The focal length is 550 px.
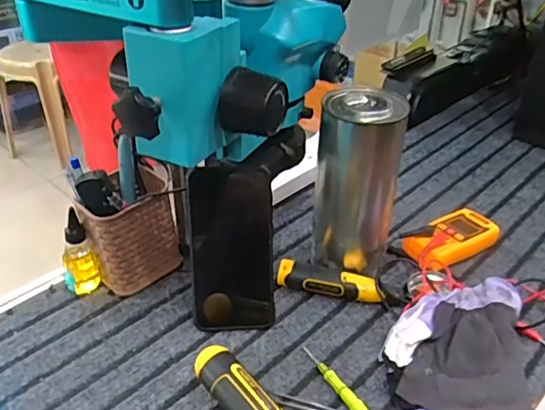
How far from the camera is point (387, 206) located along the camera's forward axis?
23.14 inches

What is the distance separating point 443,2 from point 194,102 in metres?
1.86

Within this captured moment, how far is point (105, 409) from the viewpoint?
47.9 centimetres

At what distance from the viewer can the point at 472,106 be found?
1057 mm

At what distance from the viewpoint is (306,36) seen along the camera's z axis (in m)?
0.51

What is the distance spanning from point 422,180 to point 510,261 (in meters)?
0.20

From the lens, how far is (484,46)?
105.5 centimetres

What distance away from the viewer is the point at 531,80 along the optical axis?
906mm

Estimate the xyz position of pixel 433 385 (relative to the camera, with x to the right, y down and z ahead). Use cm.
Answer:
(14.4, 16.1, 49.0)

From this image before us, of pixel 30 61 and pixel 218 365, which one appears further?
pixel 30 61

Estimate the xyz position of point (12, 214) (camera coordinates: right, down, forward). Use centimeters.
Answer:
(-96.2, 3.6, 202.7)

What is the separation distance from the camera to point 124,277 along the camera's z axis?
0.58 meters

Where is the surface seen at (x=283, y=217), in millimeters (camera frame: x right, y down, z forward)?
(14, 16, 723)

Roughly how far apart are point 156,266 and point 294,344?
0.18 m

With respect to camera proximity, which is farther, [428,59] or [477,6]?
[477,6]

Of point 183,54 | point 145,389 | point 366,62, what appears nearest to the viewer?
point 183,54

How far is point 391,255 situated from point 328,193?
132mm

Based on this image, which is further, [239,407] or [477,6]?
[477,6]

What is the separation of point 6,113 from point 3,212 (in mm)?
604

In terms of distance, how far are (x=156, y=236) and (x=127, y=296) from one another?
0.243 ft

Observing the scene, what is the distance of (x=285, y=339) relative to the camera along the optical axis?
547 mm

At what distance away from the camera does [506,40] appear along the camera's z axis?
1.13 metres

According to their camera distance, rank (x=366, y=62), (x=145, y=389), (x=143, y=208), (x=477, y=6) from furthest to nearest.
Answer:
(x=366, y=62) > (x=477, y=6) > (x=143, y=208) > (x=145, y=389)
